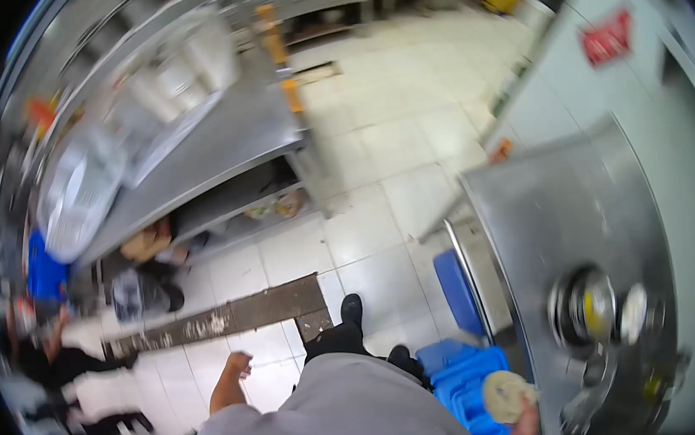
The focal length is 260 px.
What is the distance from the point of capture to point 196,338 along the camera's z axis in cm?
140.6

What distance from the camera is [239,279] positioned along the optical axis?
1443 millimetres

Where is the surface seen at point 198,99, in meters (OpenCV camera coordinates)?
(-0.507, -0.402, 0.705)

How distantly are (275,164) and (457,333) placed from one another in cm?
121.2

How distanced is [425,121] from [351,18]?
3.864 ft

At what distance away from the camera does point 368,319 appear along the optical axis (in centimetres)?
131.7

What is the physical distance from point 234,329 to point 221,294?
0.231 m

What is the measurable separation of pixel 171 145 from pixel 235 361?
0.729 metres

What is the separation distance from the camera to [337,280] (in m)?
1.392

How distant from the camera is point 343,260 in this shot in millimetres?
1412

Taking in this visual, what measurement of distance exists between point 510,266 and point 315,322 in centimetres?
108.7

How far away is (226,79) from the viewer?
28.25 inches

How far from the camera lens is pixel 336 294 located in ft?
4.474

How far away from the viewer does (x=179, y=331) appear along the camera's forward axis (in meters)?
1.382

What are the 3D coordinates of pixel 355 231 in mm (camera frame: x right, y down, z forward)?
(45, 81, 1464)

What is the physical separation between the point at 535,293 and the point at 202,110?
3.733ft

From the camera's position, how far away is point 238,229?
137.3cm

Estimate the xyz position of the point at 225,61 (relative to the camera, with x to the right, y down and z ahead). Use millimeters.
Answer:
(-431, -546, 706)
